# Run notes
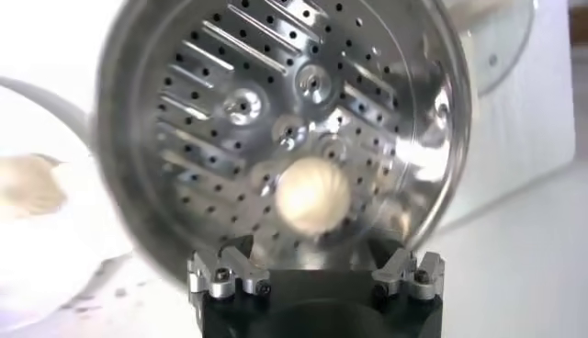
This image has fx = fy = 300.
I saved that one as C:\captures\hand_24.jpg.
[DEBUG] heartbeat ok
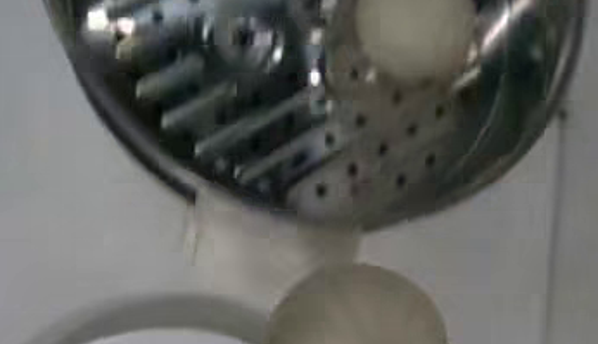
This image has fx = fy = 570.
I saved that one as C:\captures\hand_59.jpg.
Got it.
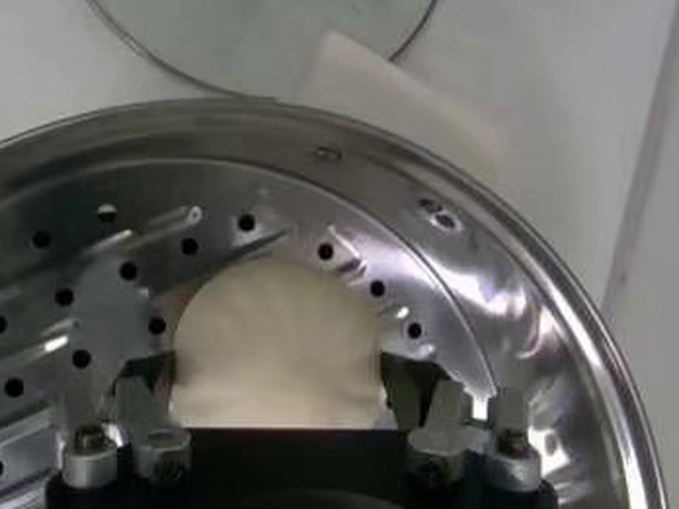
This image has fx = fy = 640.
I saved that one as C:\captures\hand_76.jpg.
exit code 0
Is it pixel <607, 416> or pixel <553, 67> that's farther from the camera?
pixel <553, 67>

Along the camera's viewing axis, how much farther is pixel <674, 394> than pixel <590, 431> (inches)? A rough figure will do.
about 8 inches

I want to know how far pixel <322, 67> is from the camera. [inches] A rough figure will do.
about 16 inches

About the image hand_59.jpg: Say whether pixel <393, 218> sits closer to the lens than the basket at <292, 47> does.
yes

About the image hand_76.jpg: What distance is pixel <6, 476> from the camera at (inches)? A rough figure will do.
about 9 inches

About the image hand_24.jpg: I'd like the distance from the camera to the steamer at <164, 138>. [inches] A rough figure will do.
about 11 inches

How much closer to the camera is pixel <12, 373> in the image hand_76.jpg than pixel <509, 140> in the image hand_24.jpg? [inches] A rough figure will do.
13 inches

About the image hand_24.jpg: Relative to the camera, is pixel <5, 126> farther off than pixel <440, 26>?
yes

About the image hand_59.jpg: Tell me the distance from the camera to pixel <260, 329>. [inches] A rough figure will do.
about 19 inches

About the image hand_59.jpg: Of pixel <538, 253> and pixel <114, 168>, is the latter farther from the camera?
no

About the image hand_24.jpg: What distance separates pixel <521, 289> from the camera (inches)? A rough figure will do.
about 16 inches

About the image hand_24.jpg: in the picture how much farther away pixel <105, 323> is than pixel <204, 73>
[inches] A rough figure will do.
about 7 inches

